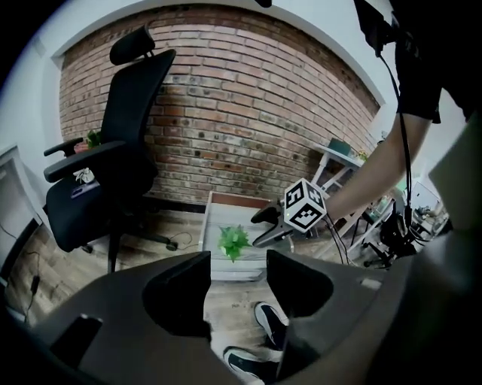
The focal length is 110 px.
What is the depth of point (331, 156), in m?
0.59
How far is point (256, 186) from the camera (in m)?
0.86
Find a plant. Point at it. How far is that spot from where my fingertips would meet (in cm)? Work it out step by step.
Where the fingertips would meet: at (248, 245), depth ≈ 11.0 cm
Plant: at (234, 241), depth ≈ 32.2 cm
Ahead = object depth - fingertip depth = 32.2 - 11.0 = 21.2 cm
Right of the fingertips ≈ -2.6 cm
Down from the fingertips ≈ 8.7 cm
Total distance = sqrt(ahead^2 + right^2 + down^2) = sqrt(21.2^2 + (-2.6)^2 + 8.7^2) = 23.1 cm
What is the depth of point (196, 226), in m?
0.81
